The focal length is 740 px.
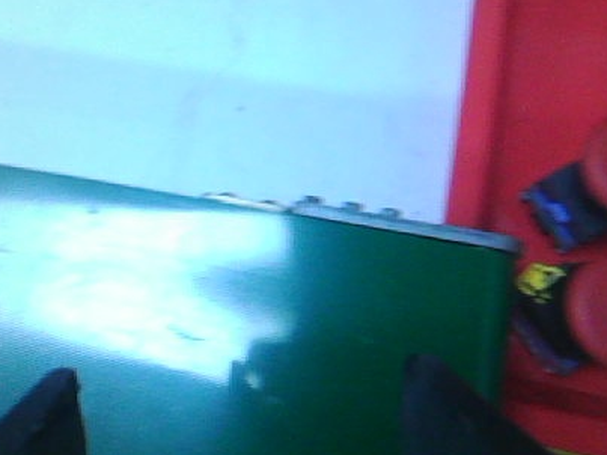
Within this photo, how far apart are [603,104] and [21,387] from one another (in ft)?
0.884

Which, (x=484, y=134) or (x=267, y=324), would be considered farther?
(x=484, y=134)

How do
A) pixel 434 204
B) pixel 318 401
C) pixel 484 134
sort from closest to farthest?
pixel 318 401
pixel 484 134
pixel 434 204

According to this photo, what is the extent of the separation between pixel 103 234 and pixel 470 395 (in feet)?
0.614

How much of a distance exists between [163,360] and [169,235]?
4.4cm

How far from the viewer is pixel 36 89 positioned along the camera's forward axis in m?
0.347

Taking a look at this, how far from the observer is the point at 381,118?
34.4 cm

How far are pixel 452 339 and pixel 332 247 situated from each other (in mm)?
50

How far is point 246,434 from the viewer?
25.1 centimetres

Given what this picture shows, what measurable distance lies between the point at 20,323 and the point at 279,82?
16.4 centimetres

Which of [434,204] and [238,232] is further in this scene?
[434,204]

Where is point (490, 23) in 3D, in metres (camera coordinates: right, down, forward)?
(0.078, -0.086, 0.320)

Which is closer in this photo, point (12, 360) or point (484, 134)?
point (12, 360)

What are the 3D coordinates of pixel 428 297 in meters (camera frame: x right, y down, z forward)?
(0.042, 0.024, 0.259)

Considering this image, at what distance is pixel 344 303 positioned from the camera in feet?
0.848

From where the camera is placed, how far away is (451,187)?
0.305 metres

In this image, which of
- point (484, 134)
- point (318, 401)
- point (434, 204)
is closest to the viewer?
point (318, 401)

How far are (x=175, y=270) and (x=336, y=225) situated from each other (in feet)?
0.194

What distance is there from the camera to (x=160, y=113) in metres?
0.345

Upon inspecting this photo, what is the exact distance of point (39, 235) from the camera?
0.858 ft

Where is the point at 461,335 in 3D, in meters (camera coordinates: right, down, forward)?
(0.053, 0.036, 0.256)

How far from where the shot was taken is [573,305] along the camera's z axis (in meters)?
0.251

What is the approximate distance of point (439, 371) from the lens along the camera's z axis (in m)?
0.108
